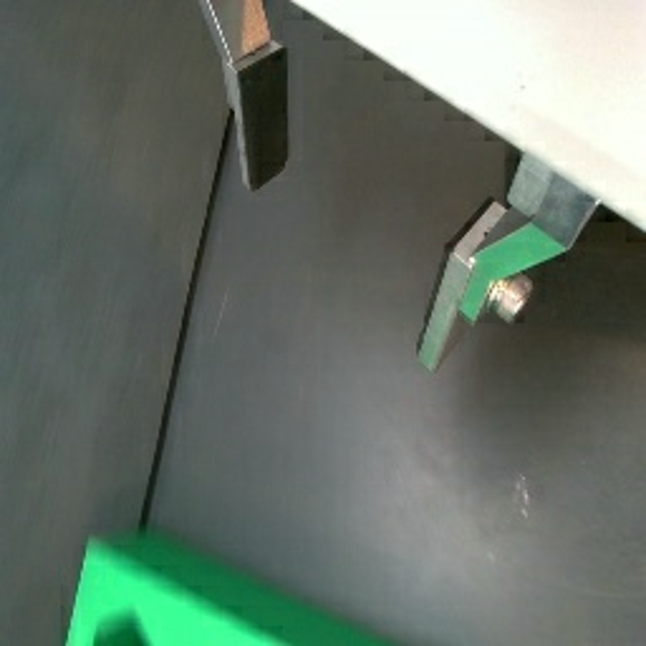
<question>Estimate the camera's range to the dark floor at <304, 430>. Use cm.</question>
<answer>The dark floor at <304, 430> sits about 24.9 centimetres away.</answer>
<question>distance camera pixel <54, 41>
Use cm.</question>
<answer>Approximately 25.7 centimetres.</answer>
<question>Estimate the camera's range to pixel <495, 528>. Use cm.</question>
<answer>It's roughly 20.2 centimetres from the lens.</answer>
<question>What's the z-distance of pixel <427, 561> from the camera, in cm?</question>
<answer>I'd say 21.1 centimetres.</answer>
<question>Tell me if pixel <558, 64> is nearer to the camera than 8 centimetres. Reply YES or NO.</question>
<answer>YES</answer>
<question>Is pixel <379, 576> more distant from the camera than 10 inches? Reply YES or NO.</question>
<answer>NO</answer>
